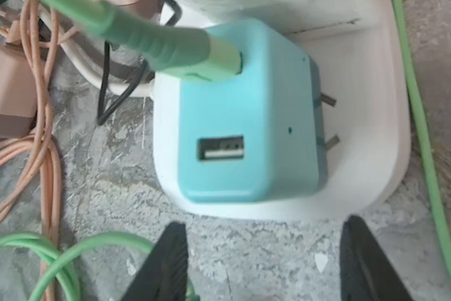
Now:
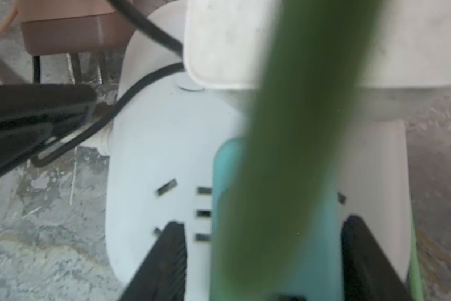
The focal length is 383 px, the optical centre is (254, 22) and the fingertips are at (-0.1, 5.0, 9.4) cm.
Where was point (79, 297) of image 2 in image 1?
[152, 220]
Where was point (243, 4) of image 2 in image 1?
out of view
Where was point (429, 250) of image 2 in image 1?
[447, 159]
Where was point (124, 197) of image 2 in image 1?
[163, 124]
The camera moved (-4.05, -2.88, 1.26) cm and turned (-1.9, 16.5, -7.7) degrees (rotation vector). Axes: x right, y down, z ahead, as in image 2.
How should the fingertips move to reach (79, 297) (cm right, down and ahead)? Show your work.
Match in image 1: (152, 220)
Lens distortion: small
Without the rotation = (152, 220) rotated by (1.9, -16.5, 7.7) degrees = (-6, 206)
Parallax in y = 206 - 297 = -91 px
Pixels from centre = 206 - 22 = 184 px
Depth = (focal length * move down - pixels from centre * move ahead) / parallax = (383 * (-2.88) - 184 * 1.26) / (-91) = (-1103.04 - 231.84) / (-91) = -1334.88 / (-91) = 14.7 cm
Right of the camera: about -6.6 cm
Down from the camera: about 9.9 cm
Offset = (right, down, depth) - fingertips = (-6.6, 9.9, 14.7) - (-0.1, 5.0, 9.4) = (-6.5, 4.9, 5.3) cm
If I closed now, would that point be between the fingertips? no
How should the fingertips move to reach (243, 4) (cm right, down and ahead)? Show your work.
Match in image 1: out of view, so can't triangulate
Depth by eye: about 7.6 cm
Right of the camera = (x - centre x) * depth / focal length = (243 - 254) * 7.6 / 383 = -0.2 cm
Down from the camera = (y - centre y) * depth / focal length = (4 - 22) * 7.6 / 383 = -0.4 cm
Offset = (right, down, depth) - fingertips = (-0.2, -0.4, 7.6) - (-0.1, 5.0, 9.4) = (-0.1, -5.4, -1.8) cm
If I closed now, would that point be between the fingertips? no
